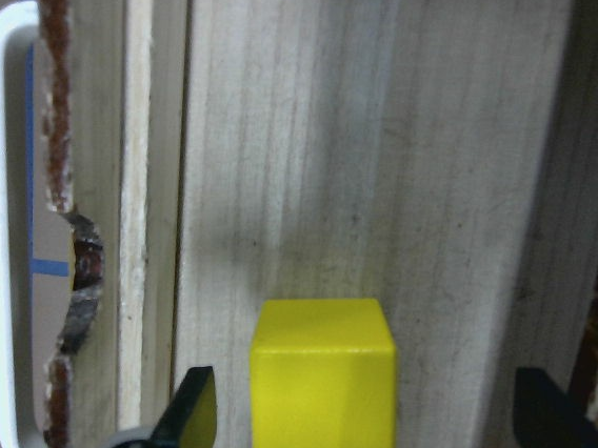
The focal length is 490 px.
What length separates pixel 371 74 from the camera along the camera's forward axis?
171mm

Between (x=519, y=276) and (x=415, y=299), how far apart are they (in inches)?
1.60

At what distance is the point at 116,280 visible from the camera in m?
0.161

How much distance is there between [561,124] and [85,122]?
15.7 centimetres

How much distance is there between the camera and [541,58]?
0.553 ft

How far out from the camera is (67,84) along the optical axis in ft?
0.406

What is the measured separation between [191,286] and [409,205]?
0.087 meters

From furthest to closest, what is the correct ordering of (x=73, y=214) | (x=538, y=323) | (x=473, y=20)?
(x=538, y=323)
(x=473, y=20)
(x=73, y=214)

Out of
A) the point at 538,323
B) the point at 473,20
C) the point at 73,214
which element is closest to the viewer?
the point at 73,214

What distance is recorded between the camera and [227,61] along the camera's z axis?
0.561ft

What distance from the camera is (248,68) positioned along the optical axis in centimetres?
17.2

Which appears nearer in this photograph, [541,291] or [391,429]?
[391,429]

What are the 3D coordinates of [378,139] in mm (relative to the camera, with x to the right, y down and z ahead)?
(29, -31, 175)

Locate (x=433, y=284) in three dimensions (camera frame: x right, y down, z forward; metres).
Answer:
(0.051, 0.023, 0.186)

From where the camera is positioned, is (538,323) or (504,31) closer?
(504,31)

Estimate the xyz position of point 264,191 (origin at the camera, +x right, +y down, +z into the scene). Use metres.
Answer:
(-0.013, -0.012, 0.180)

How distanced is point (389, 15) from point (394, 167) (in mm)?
52

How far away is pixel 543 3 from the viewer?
165 millimetres

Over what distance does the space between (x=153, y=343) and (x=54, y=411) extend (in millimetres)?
43

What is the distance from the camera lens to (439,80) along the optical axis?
171mm

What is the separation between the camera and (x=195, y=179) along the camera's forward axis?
0.179 m

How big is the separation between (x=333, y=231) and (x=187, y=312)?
64 mm

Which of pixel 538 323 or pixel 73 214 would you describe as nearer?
pixel 73 214
